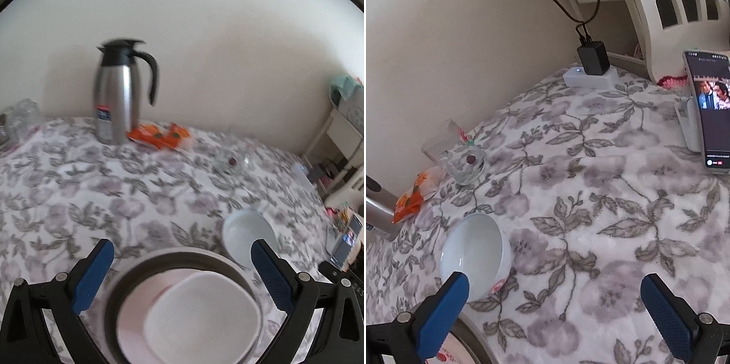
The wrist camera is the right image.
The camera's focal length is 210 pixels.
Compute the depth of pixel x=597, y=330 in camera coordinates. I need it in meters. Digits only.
0.164

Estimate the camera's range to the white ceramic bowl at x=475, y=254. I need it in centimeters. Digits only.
25.6

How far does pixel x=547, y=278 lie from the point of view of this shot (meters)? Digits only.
0.221

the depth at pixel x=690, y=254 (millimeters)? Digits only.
166

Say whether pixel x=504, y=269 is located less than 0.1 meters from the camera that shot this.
No

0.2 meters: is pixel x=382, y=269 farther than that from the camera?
Yes

